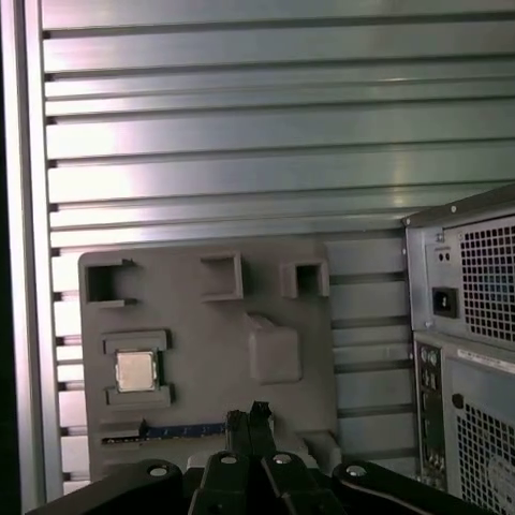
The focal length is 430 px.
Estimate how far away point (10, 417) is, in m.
1.215
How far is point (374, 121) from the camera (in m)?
0.392
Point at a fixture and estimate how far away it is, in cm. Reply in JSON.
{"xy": [210, 322], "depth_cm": 37.5}
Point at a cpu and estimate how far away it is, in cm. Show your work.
Location: (136, 369)
Edges: (116, 371), (156, 371)
Size in the image = 156 - 116 = 40 px
Real size ≈ 3.4 cm
Distance from the camera = focal length × real size / size in the image = 430 × 3.4 / 40 = 36.5 cm
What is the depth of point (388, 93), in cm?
39.3
